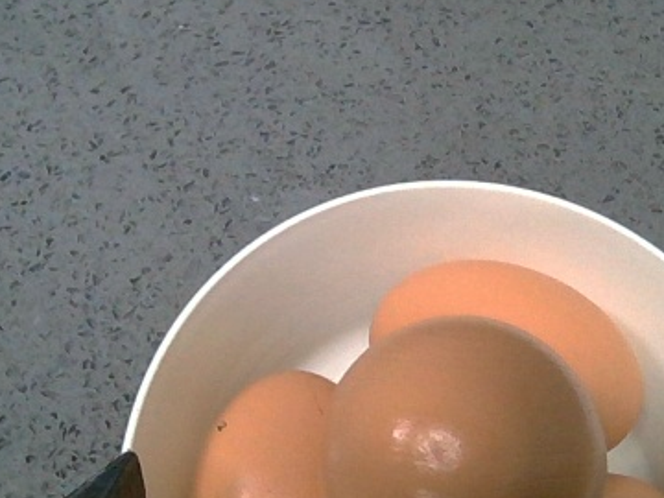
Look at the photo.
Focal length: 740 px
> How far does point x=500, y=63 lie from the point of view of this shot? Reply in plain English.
It's roughly 0.236 meters from the lens.
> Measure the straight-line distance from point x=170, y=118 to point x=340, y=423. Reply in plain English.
About 0.148 meters apart.
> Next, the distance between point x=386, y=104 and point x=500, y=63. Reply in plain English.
roughly 0.040 meters
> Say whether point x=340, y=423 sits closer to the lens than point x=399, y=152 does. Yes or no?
yes
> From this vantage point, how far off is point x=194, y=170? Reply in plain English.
I'd say 0.218 meters.
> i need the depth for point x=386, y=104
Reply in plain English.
Looks like 0.228 meters.
